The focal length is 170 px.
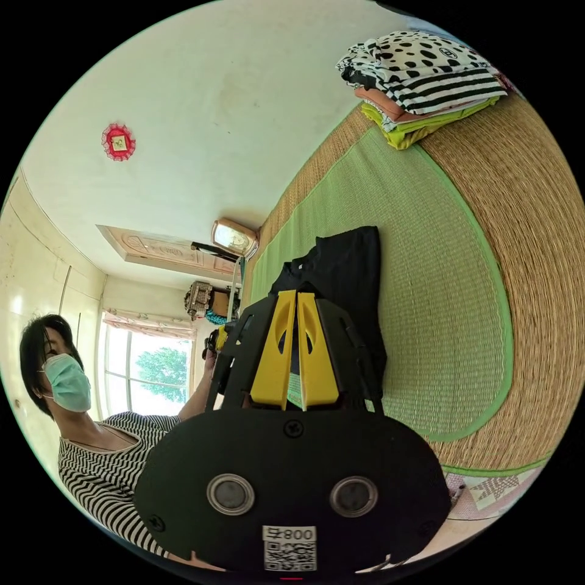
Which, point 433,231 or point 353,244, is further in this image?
point 353,244

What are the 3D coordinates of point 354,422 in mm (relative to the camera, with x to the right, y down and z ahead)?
(21, 42, 45)

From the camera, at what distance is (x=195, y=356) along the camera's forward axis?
2.943m

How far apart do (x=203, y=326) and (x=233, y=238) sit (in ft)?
8.086

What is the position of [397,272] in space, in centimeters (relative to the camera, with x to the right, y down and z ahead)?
(17.6, -4.2, 25.3)

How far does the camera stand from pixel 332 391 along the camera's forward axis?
61 mm

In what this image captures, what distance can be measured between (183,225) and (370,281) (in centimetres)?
145.0

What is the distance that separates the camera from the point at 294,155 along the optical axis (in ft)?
2.052

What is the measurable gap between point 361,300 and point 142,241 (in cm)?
217.9

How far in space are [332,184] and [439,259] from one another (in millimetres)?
420

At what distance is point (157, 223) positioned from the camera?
107.4 centimetres

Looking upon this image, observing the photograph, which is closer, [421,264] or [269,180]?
[421,264]

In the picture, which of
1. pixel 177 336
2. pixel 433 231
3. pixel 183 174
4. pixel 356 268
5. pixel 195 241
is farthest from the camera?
pixel 177 336

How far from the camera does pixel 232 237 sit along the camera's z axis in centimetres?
121.2

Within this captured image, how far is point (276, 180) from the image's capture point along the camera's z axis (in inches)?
30.69

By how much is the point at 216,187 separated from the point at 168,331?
301.4cm

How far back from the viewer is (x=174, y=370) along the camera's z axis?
279.0cm

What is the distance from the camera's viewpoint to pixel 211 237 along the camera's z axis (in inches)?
49.01

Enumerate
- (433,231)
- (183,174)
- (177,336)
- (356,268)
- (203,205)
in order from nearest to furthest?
(433,231)
(356,268)
(183,174)
(203,205)
(177,336)

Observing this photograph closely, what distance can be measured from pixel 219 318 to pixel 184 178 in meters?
2.399

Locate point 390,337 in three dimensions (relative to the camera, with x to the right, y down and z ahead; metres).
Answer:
(0.158, 0.064, 0.242)

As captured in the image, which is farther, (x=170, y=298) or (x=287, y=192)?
(x=170, y=298)

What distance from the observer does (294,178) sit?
760 mm
